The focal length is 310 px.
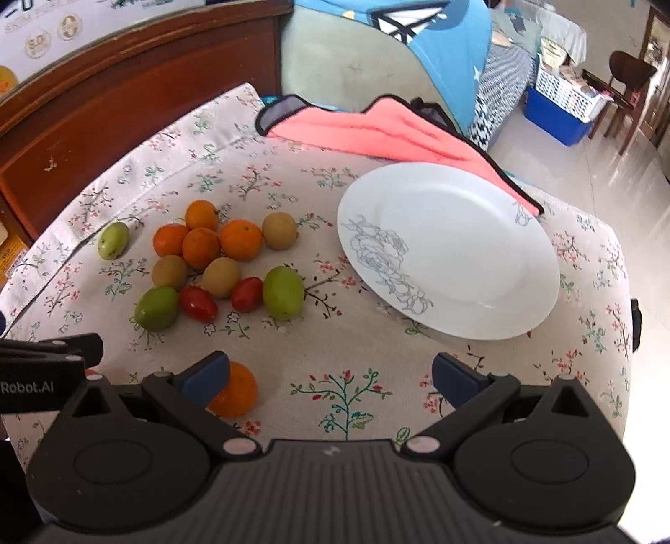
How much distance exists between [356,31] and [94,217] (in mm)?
406

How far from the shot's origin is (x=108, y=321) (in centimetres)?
19.8

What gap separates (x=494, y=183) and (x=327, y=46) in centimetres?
31.3

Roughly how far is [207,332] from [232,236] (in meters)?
0.07

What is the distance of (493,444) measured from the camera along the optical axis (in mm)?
52

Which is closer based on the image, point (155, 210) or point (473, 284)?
point (473, 284)

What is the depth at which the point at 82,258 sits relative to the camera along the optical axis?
236 millimetres

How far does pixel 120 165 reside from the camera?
0.28 m

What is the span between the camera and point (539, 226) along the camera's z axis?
0.844 ft

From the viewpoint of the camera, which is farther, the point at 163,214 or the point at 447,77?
the point at 447,77

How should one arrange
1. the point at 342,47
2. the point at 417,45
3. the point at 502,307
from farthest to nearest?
the point at 342,47 > the point at 417,45 > the point at 502,307

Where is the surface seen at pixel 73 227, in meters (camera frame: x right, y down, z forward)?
(-0.265, -0.056, 0.237)

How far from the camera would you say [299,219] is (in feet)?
0.86

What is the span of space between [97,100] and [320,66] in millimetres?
328

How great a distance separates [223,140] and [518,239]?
0.35 m

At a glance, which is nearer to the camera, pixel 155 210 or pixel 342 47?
pixel 155 210

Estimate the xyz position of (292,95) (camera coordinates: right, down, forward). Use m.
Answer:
(-0.048, -0.243, 0.353)

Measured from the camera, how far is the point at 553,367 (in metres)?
0.19

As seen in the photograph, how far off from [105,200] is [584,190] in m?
1.54

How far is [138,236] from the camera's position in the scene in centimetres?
25.0

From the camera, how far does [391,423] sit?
0.553 ft

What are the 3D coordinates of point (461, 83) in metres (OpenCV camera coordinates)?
(0.167, -0.252, 0.314)

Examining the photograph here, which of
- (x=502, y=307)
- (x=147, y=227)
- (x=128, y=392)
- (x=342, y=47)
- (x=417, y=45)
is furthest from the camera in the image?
(x=342, y=47)
